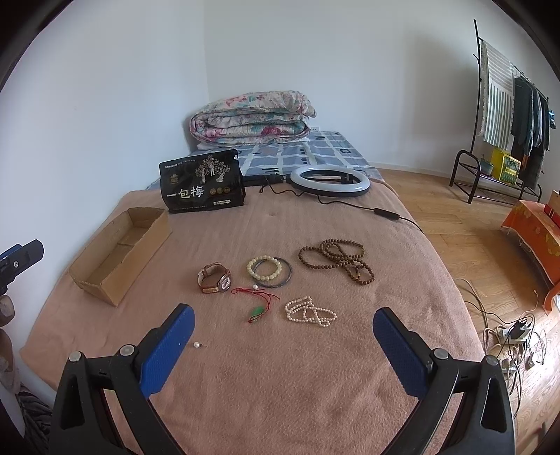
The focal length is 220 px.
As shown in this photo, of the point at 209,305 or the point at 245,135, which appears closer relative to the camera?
the point at 209,305

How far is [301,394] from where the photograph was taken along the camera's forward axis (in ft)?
0.70

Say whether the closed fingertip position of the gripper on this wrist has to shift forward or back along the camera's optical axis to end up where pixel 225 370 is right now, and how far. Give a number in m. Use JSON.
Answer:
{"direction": "forward", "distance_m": 0.113}

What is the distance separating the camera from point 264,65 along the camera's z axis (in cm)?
121.7

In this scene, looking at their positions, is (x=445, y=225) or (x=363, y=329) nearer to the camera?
(x=363, y=329)

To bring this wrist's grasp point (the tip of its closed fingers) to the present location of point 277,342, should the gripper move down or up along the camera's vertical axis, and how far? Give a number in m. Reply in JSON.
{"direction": "down", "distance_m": 0.100}

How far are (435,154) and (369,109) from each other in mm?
789

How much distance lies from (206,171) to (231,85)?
51.80 inches

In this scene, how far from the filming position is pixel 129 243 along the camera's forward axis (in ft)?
1.50

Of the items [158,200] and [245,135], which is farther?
[245,135]

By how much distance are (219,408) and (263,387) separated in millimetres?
64

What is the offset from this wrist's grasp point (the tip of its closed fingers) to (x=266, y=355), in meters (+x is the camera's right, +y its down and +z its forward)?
(-0.022, 0.113, 0.130)

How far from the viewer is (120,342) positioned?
0.26 meters

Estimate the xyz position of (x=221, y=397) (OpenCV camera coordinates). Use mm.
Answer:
(-75, 192, 211)

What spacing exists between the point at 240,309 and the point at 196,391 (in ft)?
0.47

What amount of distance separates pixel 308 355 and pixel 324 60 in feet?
5.89

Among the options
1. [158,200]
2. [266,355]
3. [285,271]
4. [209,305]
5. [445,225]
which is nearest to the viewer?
[266,355]

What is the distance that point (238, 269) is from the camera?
15.21 inches

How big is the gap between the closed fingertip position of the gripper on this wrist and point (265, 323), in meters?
0.19

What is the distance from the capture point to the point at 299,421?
0.613ft

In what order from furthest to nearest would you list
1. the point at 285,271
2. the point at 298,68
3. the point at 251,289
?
1. the point at 298,68
2. the point at 285,271
3. the point at 251,289

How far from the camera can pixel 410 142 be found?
1.50m

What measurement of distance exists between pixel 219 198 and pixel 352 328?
45.0 centimetres

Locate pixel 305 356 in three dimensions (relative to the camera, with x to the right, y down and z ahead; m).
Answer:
(0.031, 0.150, 0.256)

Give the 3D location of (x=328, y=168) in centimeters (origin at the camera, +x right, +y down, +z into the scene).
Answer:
(16.8, -26.7, 73.0)

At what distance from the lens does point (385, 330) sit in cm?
8.9

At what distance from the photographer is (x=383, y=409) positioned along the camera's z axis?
18.4cm
